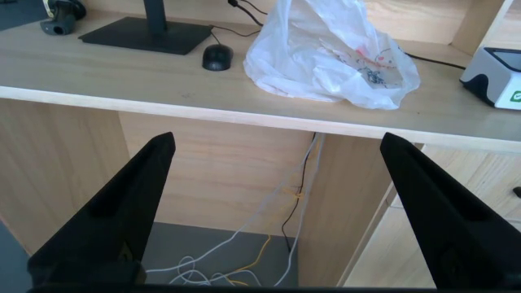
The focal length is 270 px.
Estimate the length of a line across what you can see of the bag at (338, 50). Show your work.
Real span ≈ 27.7 cm
Edge pixels: (257, 39), (412, 61)
Span in pixels = √((412 − 257)² + (61 − 39)²) = 157 px
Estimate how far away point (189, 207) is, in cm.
116.5
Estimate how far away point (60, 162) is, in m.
0.704
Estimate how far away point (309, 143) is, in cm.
89.9
